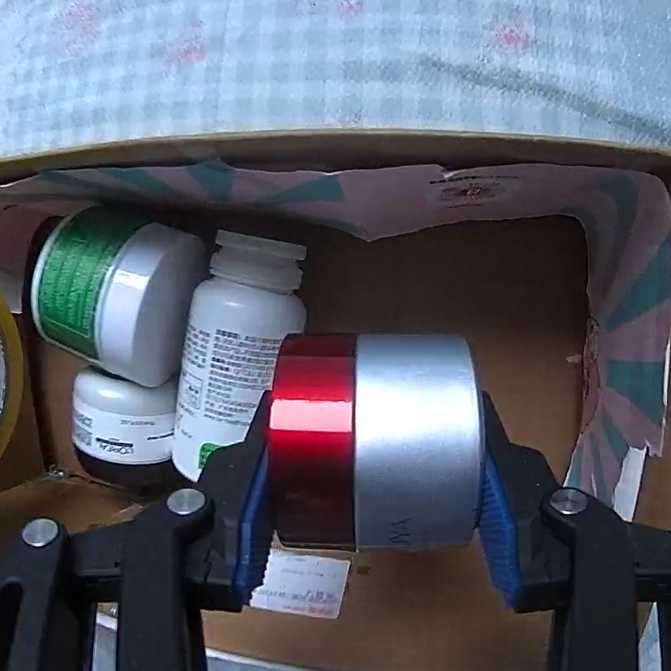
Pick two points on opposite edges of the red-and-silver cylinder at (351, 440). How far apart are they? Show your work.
True size ≈ 3.8 cm
Edge pixels: (267, 440), (483, 442)
Apparent size = √((483 − 267)² + (442 − 440)²) = 216 px
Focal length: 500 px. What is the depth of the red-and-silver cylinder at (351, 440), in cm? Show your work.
Depth = focal length × true size ÷ apparent size = 500 × 3.8 ÷ 216 = 8.8 cm
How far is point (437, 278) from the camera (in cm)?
20.8
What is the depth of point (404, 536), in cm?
8.2
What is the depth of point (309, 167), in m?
0.13
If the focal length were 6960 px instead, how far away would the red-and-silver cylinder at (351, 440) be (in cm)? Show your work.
Depth = focal length × true size ÷ apparent size = 6960 × 3.8 ÷ 216 = 122.4 cm
